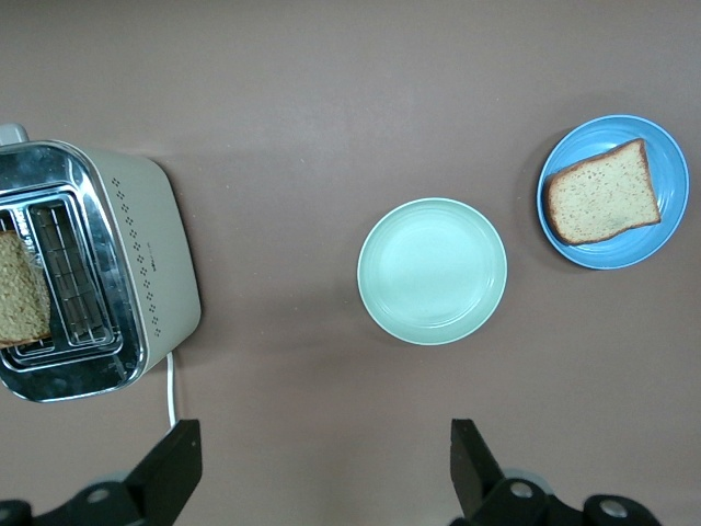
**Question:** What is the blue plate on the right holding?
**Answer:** A slice of bread

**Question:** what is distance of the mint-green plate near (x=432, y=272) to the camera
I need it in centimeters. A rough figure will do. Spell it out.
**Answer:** Fifty-eight centimetres.

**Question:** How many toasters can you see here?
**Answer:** There is one toaster.

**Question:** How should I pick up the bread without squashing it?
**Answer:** Grip it gently by the crust

